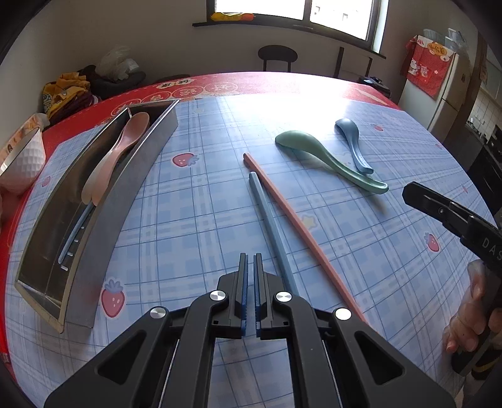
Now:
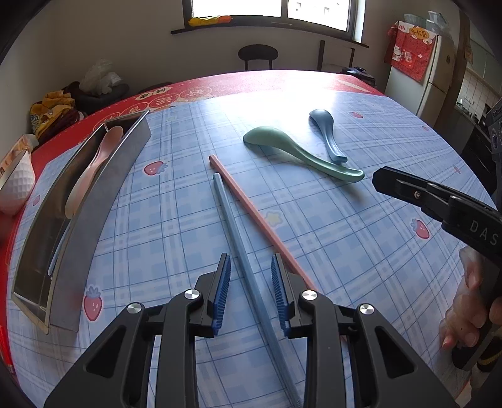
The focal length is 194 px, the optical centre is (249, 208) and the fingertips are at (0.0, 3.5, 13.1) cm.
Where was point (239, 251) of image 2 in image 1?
[278, 251]
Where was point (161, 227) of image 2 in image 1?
[195, 222]
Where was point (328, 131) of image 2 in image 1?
[354, 142]
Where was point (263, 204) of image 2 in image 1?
[299, 207]
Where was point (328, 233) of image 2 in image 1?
[357, 240]
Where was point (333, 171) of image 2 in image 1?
[361, 181]
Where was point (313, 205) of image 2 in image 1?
[343, 211]
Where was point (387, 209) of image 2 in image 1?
[405, 221]
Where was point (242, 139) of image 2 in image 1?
[274, 140]
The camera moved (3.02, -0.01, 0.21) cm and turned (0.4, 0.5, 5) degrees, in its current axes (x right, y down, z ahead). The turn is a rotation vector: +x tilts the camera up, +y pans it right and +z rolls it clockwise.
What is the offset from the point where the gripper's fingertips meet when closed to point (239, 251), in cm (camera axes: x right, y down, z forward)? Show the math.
Same point in image 1: (278, 251)
Lens distortion: small
With the camera's turn undone = (278, 251) rotated by (-0.4, -0.5, -5) degrees = (280, 250)
Parallax in x = 280 - 239 = 41 px
Pixels from centre = 280 - 249 = 31 px
Depth = (focal length * move right - pixels from centre * move ahead) / parallax = (194 * 3.02 - 31 * 0.21) / 41 = (585.88 - 6.51) / 41 = 579.37 / 41 = 14.1 cm
Right of the camera = (x - centre x) * depth / focal length = (239 - 249) * 14.1 / 194 = -0.7 cm
Down from the camera = (y - centre y) * depth / focal length = (251 - 208) * 14.1 / 194 = 3.1 cm
From the fingertips = (right, down, depth) - fingertips = (-0.7, 3.1, 14.1) - (0.0, 3.5, 13.1) = (-0.7, -0.4, 1.0) cm
Is that point where the fingertips would close? maybe
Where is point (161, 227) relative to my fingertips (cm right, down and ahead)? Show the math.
Same point in image 1: (195, 222)
Lens distortion: too large to triangulate
Depth ≈ 15.3 cm
Right of the camera ≈ -7.5 cm
Down from the camera ≈ 1.6 cm
From the fingertips = (right, down, depth) - fingertips = (-7.5, 1.6, 15.3) - (0.0, 3.5, 13.1) = (-7.5, -1.9, 2.2) cm
Is that point where the fingertips would close? no
